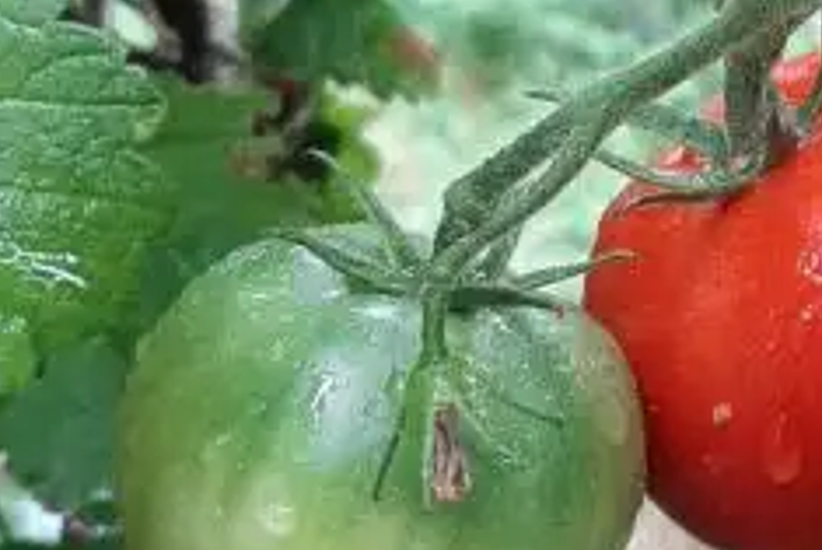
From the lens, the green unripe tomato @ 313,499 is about 0.381 m away.
